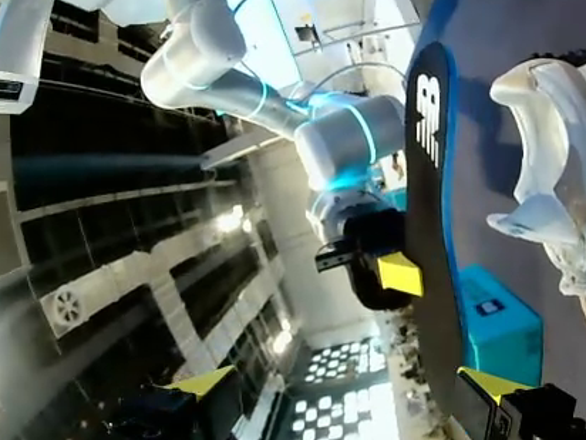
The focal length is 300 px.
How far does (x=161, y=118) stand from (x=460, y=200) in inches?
259.37

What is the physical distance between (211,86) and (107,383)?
195.33 inches

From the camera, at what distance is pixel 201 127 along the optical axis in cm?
737.9

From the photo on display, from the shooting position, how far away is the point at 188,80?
444 millimetres

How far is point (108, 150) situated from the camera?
449.8cm

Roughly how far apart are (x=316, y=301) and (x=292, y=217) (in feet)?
7.860

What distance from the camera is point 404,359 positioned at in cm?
674.0

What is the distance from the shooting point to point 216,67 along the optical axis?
0.434 meters

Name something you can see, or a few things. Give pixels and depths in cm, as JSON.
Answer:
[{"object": "insole", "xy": [430, 182], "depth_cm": 16.2}]

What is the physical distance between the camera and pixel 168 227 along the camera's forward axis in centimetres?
596.9

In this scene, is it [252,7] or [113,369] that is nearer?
[252,7]

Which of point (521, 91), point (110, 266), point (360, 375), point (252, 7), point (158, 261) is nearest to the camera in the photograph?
point (521, 91)

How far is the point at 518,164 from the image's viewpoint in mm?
372

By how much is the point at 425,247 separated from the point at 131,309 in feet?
18.214

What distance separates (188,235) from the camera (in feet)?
21.277

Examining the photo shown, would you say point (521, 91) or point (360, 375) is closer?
point (521, 91)

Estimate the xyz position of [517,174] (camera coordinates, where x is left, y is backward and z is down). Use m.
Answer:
(-0.354, -0.385, -0.087)

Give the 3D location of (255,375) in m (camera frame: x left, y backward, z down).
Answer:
(1.114, -7.053, 3.946)
